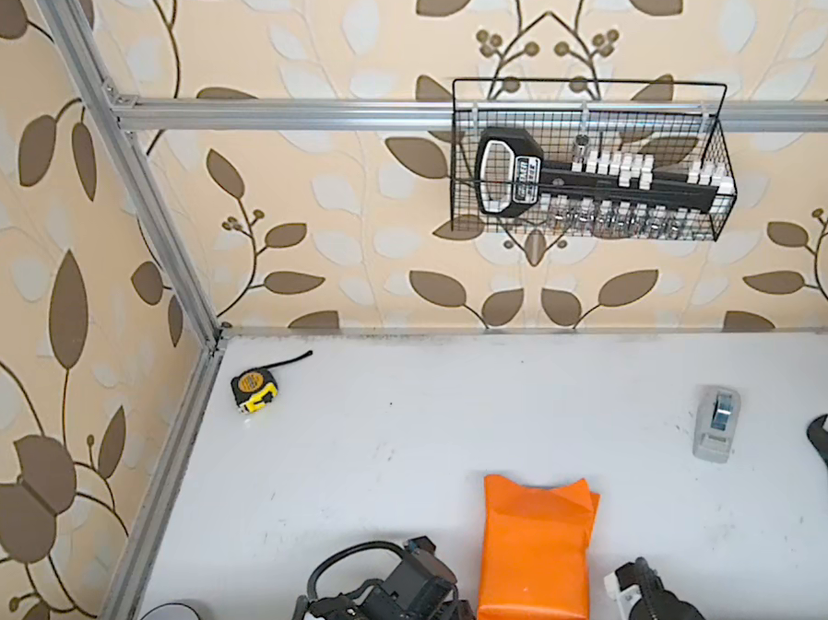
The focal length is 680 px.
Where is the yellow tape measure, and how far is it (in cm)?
(252, 389), 110.2 cm
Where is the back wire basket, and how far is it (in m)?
(530, 158), 0.832 m
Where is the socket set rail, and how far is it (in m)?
(514, 180), 0.862 m
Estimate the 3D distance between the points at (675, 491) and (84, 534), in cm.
82.9
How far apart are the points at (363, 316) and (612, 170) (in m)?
0.57
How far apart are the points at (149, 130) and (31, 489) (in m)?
0.53
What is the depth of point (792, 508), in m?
0.99
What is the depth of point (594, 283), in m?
1.19
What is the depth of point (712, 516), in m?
0.99
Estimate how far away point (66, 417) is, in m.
0.87
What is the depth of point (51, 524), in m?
0.85
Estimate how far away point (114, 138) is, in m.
0.95
